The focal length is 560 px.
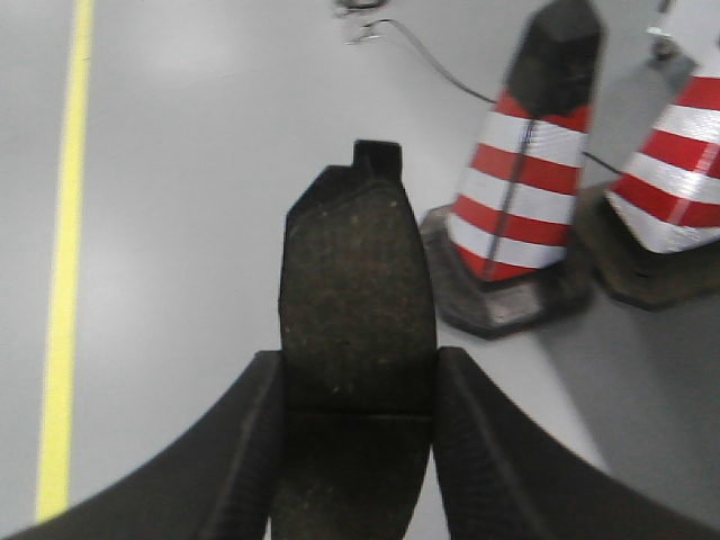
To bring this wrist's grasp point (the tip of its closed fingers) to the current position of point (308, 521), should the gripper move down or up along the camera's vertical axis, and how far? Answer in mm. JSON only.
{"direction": "down", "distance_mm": 36}

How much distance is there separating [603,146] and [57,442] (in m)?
1.543

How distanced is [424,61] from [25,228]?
1285mm

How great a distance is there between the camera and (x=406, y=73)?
181.3 cm

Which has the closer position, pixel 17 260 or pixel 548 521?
pixel 548 521

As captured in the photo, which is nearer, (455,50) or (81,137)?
(81,137)

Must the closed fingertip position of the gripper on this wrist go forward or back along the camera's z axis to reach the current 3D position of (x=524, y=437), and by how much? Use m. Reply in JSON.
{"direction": "back", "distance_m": 0.035}

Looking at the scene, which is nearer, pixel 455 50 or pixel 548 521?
pixel 548 521

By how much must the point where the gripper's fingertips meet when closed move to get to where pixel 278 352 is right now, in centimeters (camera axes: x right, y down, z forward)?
(-1.7, -0.8, 0.1)

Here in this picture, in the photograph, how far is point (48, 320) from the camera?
1.250 meters

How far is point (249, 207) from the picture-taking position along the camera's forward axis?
145.6 centimetres

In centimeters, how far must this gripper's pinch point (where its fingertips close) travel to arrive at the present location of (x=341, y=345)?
1.1

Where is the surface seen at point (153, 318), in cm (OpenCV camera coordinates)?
(-45.7, 15.2, 124.6)

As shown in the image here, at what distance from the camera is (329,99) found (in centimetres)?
173.8

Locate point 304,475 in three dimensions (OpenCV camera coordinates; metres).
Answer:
(-0.013, 0.053, 0.132)

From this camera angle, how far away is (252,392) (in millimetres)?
98

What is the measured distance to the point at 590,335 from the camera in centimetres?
119.7

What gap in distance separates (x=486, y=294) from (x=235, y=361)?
55.7 centimetres

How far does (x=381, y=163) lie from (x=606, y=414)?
3.645ft

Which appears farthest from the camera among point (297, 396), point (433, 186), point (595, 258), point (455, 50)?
point (455, 50)

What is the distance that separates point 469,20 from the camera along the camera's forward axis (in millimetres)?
2000

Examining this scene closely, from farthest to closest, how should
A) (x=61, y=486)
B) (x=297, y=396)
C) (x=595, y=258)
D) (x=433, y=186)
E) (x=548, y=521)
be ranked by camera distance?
(x=433, y=186)
(x=595, y=258)
(x=61, y=486)
(x=297, y=396)
(x=548, y=521)

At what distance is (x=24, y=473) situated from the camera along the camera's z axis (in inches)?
40.90

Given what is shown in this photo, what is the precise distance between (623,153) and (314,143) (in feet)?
2.894

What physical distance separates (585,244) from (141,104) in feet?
4.468

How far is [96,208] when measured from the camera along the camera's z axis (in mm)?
1463

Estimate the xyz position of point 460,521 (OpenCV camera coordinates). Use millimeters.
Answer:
(19, 50, 102)
